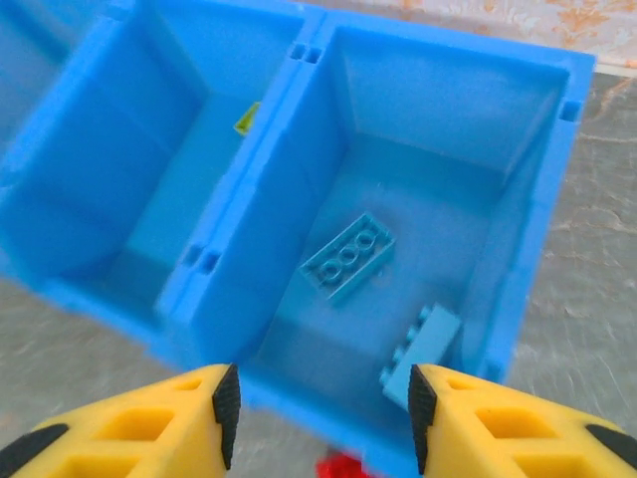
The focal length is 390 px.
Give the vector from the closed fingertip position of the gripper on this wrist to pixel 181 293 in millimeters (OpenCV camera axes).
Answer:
(-72, -6, 103)

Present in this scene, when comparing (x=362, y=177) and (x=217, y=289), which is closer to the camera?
(x=217, y=289)

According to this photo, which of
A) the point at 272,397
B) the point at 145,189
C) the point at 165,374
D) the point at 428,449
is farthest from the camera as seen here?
the point at 145,189

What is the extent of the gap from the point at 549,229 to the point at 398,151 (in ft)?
0.420

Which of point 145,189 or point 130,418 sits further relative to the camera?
point 145,189

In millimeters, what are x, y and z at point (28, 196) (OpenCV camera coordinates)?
(-191, -25, 250)

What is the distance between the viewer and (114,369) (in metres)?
0.308

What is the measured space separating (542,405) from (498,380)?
102 mm

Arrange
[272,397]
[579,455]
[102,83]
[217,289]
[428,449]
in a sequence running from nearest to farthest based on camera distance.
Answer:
[579,455] < [428,449] < [217,289] < [272,397] < [102,83]

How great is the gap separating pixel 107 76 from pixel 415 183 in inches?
9.46

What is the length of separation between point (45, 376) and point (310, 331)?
226 millimetres

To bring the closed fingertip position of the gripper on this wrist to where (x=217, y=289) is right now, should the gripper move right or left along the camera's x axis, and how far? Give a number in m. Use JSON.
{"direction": "left", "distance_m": 0.056}

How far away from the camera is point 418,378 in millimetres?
86

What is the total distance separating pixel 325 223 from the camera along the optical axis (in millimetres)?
311

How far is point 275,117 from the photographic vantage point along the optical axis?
22.1 centimetres

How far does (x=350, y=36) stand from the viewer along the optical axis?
9.32 inches

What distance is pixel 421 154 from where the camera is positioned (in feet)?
1.035

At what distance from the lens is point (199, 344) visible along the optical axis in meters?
0.205

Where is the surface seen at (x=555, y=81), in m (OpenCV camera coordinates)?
(0.125, -0.083, 0.206)

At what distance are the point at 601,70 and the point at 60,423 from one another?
0.410 metres

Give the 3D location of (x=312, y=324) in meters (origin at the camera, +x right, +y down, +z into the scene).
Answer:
(-0.008, 0.065, 0.289)

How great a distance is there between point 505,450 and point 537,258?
137 mm

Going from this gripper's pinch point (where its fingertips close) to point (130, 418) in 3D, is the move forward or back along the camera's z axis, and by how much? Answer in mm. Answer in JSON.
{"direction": "back", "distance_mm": 23}

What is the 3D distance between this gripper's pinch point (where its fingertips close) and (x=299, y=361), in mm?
198

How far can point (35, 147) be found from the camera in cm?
24.6

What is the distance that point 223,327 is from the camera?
0.225 meters

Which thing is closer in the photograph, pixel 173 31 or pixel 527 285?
pixel 527 285
